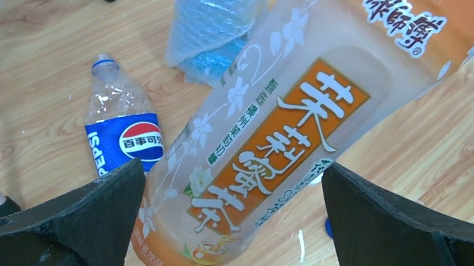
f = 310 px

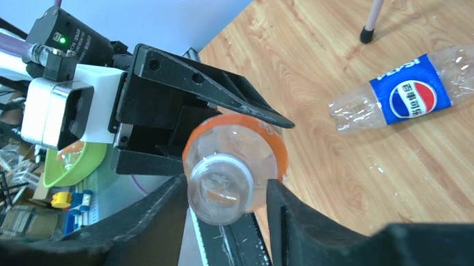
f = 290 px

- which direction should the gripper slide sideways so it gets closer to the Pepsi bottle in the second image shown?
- right
